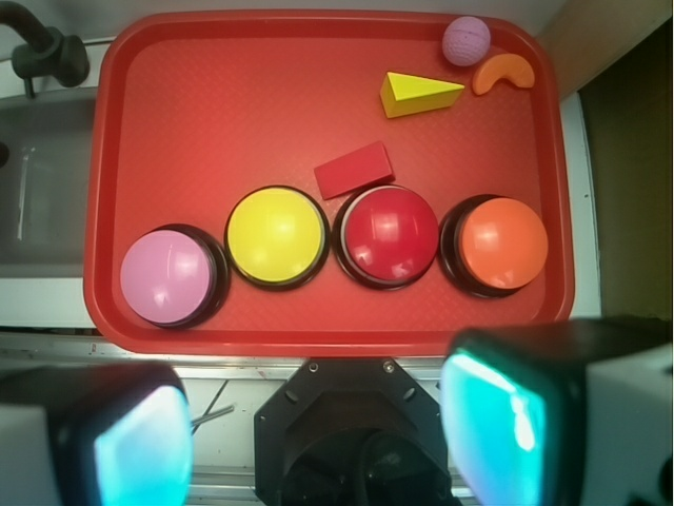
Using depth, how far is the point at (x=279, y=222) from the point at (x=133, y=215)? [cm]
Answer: 13.7 cm
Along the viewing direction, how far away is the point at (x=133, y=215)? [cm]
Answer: 29.6 cm
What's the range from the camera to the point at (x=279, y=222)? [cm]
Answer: 26.1 cm
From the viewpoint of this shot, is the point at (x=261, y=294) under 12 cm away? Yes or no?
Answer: no
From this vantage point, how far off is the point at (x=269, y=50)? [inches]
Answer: 12.2 in
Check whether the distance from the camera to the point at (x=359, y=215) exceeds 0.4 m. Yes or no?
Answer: no
